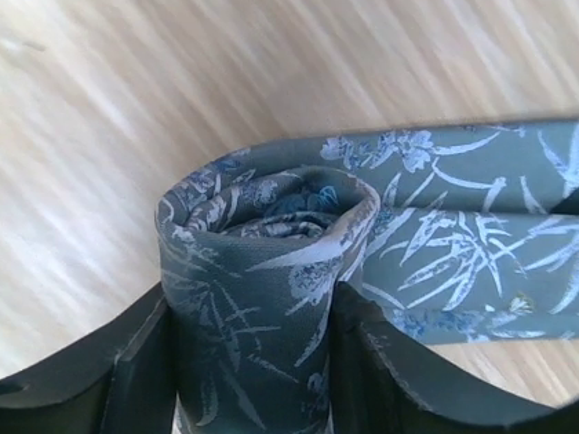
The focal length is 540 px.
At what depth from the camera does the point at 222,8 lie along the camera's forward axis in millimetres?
159

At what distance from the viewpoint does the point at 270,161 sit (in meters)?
0.16

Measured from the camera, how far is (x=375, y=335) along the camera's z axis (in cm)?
10.2

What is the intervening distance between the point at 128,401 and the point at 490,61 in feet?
0.48

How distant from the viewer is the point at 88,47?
0.16m

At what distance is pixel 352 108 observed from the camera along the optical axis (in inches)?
6.68

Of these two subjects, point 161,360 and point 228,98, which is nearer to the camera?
point 161,360

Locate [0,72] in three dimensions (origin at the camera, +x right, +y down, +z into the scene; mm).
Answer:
(-85, -43, 155)

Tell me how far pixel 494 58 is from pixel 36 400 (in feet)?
0.53

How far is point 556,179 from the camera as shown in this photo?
0.18m

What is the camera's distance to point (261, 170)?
15.4 cm

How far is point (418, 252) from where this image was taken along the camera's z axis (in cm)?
17.1

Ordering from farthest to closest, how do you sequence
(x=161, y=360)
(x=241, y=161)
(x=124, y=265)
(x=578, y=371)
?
1. (x=578, y=371)
2. (x=124, y=265)
3. (x=241, y=161)
4. (x=161, y=360)

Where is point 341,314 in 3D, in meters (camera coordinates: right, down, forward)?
(0.011, 0.022, 0.121)

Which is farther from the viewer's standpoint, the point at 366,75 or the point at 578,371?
the point at 578,371

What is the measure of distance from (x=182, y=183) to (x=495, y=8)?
11.2 centimetres

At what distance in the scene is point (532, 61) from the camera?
0.569 feet

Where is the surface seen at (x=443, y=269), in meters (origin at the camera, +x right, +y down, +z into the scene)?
(0.049, 0.017, 0.173)

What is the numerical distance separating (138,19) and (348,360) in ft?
0.37

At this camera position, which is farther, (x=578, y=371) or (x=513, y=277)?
(x=578, y=371)

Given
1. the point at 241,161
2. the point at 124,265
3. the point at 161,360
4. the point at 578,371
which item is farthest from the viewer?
the point at 578,371
